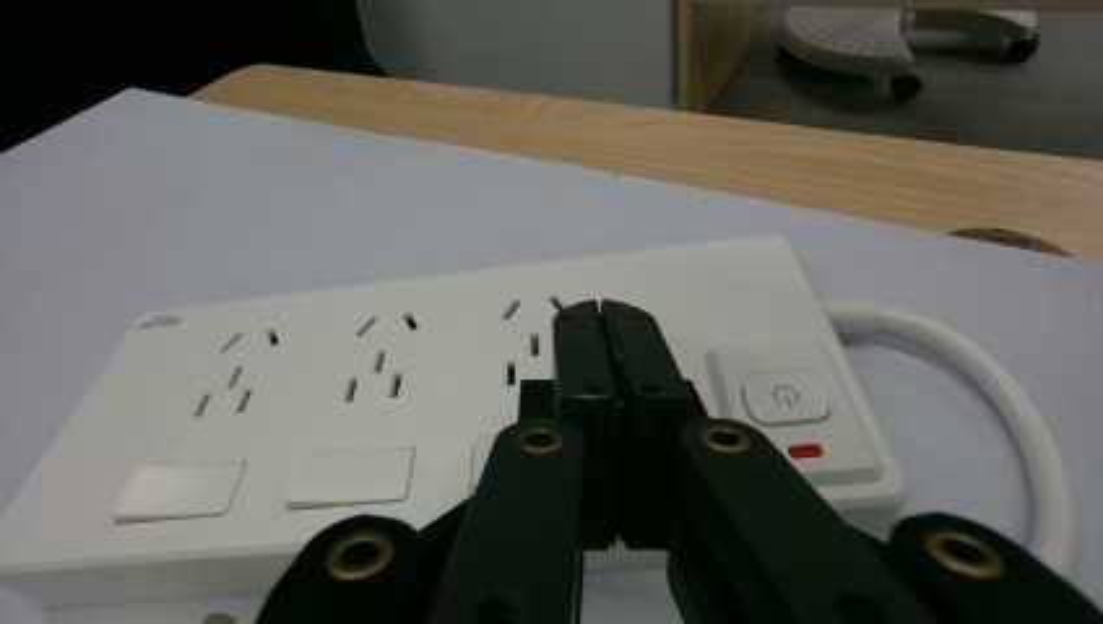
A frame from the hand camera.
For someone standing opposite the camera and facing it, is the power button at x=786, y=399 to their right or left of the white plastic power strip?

left

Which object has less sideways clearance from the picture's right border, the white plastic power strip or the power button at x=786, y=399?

the power button

